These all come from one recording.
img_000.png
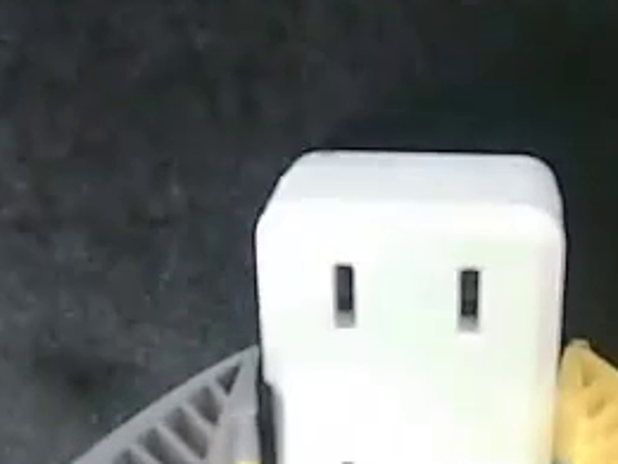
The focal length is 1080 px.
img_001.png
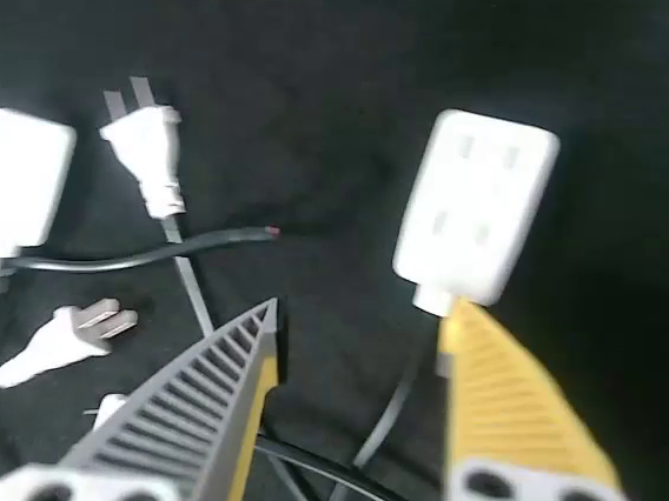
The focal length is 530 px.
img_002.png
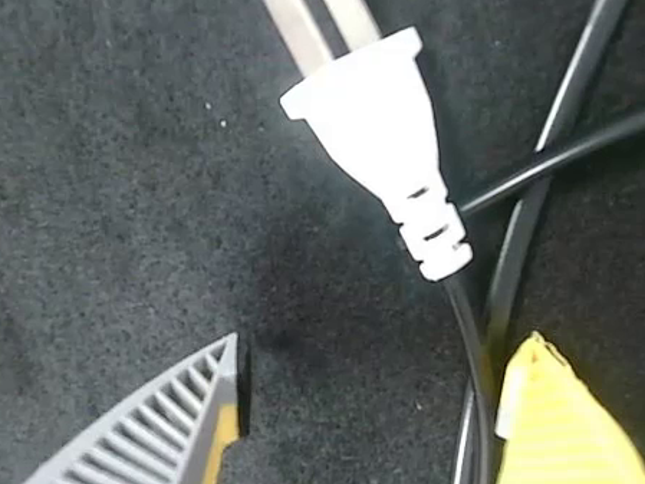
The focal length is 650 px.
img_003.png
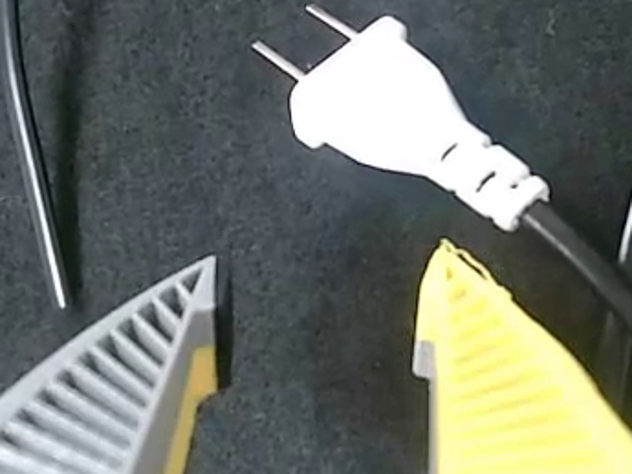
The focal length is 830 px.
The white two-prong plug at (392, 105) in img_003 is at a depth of 126 mm.
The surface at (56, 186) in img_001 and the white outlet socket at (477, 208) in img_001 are 156 mm apart.
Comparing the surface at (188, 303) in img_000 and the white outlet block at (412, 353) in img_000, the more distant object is the surface at (188, 303) in img_000.
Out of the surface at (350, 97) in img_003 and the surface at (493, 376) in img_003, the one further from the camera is the surface at (350, 97) in img_003.
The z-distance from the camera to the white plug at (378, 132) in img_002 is 104 mm.
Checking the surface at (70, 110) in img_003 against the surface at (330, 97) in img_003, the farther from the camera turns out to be the surface at (70, 110) in img_003.
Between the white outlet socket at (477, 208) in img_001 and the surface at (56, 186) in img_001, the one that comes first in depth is the white outlet socket at (477, 208) in img_001.
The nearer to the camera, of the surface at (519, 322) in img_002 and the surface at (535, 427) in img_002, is the surface at (535, 427) in img_002.
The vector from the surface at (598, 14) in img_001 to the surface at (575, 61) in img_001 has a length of 14 mm.
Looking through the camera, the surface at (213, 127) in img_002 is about 123 mm away.
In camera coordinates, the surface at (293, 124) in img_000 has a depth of 123 mm.
